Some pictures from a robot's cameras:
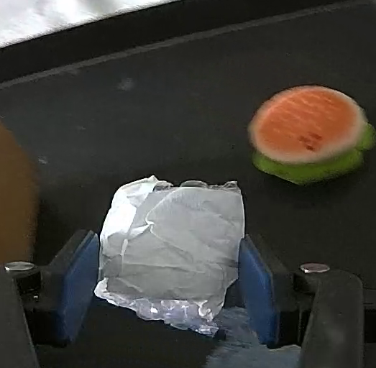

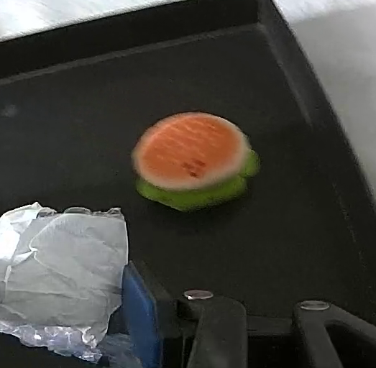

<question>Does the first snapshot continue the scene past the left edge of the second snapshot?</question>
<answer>Yes</answer>
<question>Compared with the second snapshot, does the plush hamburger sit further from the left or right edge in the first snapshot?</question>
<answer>Left</answer>
